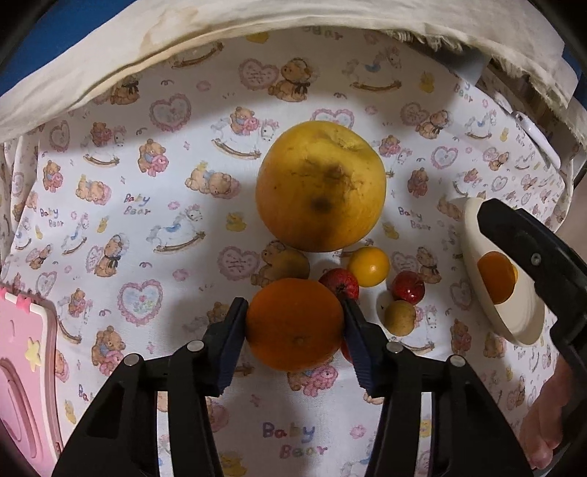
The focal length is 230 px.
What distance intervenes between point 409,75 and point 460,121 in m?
0.075

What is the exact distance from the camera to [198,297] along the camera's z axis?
0.131m

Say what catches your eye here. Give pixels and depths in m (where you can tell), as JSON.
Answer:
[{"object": "big yellow apple", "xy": [321, 187], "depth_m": 0.110}, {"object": "pink toy board", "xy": [22, 367]}, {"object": "orange", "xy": [294, 324], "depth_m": 0.091}]

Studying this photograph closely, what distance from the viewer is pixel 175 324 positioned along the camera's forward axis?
0.119 meters

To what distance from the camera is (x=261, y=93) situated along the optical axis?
13.7 cm

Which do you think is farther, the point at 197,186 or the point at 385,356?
the point at 197,186

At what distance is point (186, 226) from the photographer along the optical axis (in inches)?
6.21

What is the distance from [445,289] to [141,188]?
288mm

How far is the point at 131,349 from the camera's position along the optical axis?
10.3 cm

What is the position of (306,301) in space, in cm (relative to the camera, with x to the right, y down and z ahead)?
(0.6, 2.4, 9.6)

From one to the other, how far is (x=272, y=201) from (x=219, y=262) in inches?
2.23

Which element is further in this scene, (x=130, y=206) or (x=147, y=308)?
(x=130, y=206)

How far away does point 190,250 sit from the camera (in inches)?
5.83

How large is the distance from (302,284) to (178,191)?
140 millimetres

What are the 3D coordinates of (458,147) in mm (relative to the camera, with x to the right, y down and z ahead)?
(176, -103, 174)

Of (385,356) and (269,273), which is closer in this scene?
(385,356)

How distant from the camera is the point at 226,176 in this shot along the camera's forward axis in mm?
180

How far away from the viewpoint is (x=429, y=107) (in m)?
0.139
